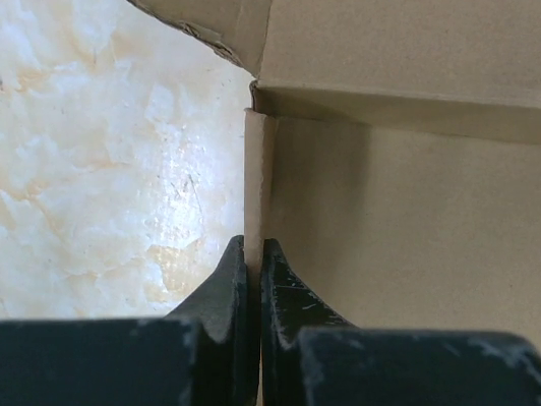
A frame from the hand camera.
[INFO] point (359, 189) depth (centimetres): 17
[INFO] 3D dist point (507, 311) to point (406, 85) (centimetres): 10
[INFO] point (25, 240) range from camera (centimetres): 21
[INFO] point (507, 311) camera range (centimetres): 16
[INFO] measured depth of point (406, 85) (centimetres): 13
[INFO] camera range to point (265, 256) (centimetres): 12
[INFO] Euclidean point (413, 352)–point (265, 256) (centimetres): 9
[INFO] estimated depth of point (413, 352) (centimetres): 3
